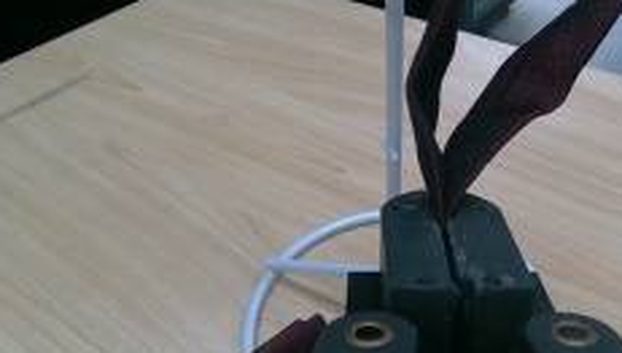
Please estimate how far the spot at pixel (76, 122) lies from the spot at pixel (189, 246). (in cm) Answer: 15.5 centimetres
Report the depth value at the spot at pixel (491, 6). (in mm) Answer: It's 1785 millimetres away.
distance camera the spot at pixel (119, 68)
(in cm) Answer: 46.5 centimetres, roughly.
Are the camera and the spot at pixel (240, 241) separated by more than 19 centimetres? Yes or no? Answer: Yes.
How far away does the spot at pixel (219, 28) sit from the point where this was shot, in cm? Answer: Approximately 50.1 centimetres.
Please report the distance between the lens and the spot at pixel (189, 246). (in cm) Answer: I'd say 30.7 centimetres.
